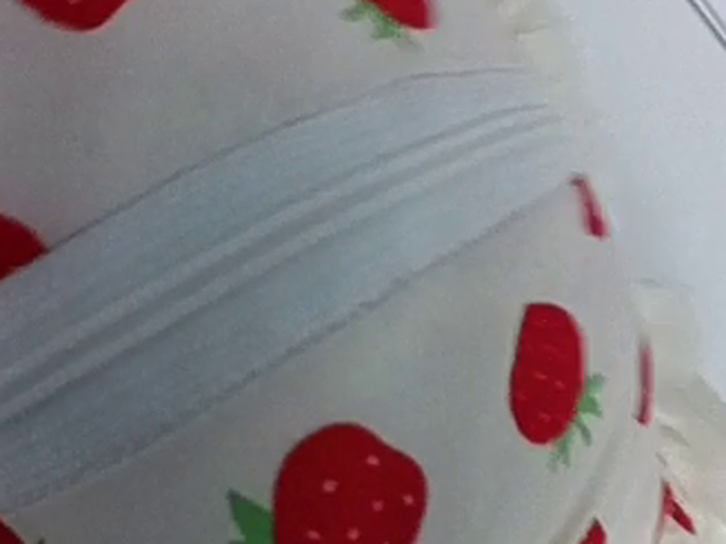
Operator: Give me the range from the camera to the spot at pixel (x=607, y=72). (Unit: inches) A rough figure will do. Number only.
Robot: 9
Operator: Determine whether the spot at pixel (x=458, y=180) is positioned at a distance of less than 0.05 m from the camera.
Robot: nope
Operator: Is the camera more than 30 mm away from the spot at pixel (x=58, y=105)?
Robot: yep
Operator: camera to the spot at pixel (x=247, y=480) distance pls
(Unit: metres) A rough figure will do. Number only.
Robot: 0.07
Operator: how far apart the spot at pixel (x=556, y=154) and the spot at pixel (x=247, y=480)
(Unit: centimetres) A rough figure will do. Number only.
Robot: 6
